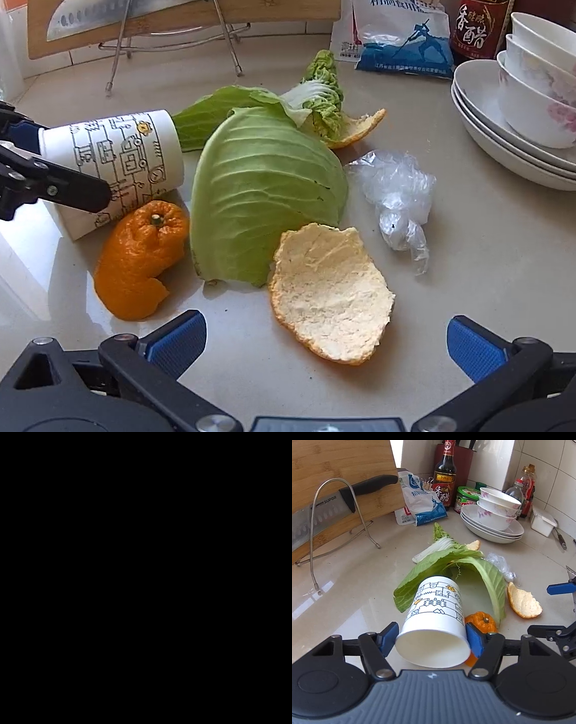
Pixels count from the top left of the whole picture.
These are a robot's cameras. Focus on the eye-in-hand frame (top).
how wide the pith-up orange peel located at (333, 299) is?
approx. 6.2 cm
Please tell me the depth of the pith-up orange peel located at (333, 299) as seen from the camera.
approx. 19.0 cm
